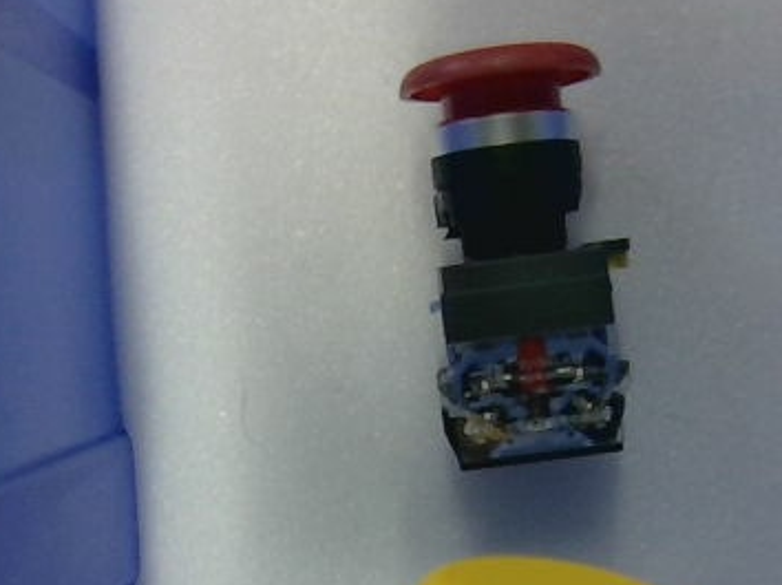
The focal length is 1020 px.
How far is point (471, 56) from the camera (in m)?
0.18
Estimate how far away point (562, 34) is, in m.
0.22
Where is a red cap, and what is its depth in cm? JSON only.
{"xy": [520, 78], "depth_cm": 18.7}
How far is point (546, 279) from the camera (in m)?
0.19
